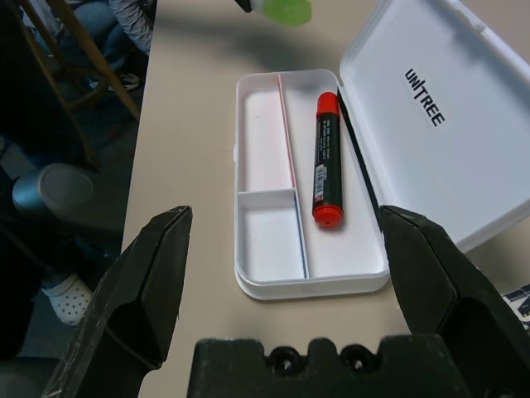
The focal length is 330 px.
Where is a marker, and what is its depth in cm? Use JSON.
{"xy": [328, 213], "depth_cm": 19.0}
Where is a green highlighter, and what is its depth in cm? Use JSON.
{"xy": [290, 12], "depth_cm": 24.7}
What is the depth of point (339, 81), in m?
0.298
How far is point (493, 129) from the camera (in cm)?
14.4
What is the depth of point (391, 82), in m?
0.222
